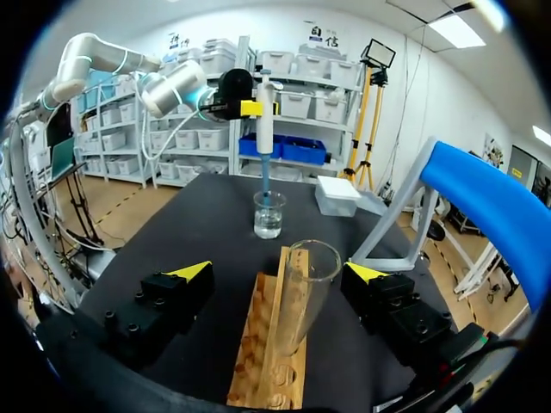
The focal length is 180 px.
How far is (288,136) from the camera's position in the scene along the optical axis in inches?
84.62

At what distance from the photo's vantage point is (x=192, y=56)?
1301 mm

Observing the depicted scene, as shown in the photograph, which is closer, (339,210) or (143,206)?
(339,210)

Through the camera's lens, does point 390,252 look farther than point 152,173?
No

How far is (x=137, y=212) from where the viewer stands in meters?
1.558

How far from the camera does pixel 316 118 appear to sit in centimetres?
153.1

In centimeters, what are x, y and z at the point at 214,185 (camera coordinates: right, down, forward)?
(-21.6, -5.2, 58.1)

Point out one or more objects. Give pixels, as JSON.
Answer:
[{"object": "clear test tube", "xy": [312, 285]}]

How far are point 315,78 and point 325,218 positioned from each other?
1.477m

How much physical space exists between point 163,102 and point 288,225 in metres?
0.437

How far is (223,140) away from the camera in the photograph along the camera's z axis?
1835 millimetres

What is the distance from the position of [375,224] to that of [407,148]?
2.348 meters

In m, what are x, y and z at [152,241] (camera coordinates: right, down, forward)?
(-0.272, 0.087, 0.315)

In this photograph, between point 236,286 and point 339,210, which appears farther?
point 339,210

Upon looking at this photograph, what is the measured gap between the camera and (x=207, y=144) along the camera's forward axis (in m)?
1.775

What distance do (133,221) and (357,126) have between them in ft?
7.811

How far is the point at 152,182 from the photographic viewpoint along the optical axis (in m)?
2.205

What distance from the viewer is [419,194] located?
221.7 cm
